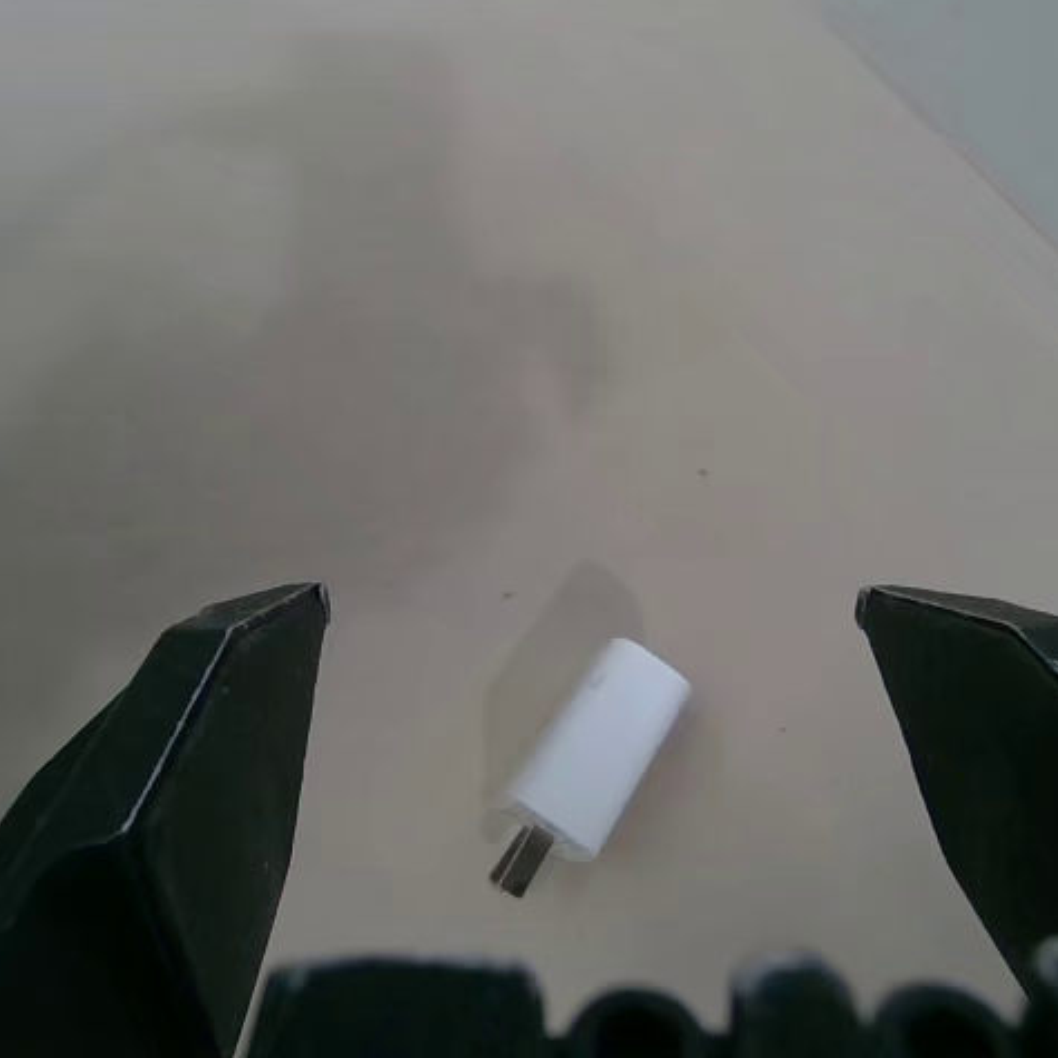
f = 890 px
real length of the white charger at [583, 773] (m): 0.06
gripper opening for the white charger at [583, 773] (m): 0.02
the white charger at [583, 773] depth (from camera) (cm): 18
